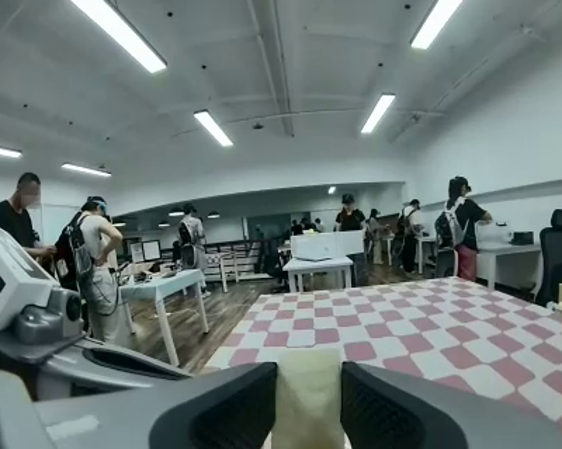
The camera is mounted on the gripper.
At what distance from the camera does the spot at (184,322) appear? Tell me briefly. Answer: 2.74 meters, roughly.
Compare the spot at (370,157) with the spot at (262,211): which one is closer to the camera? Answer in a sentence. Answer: The spot at (370,157) is nearer the lens.
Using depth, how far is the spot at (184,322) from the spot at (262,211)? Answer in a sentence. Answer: The distance is about 3.65 meters.
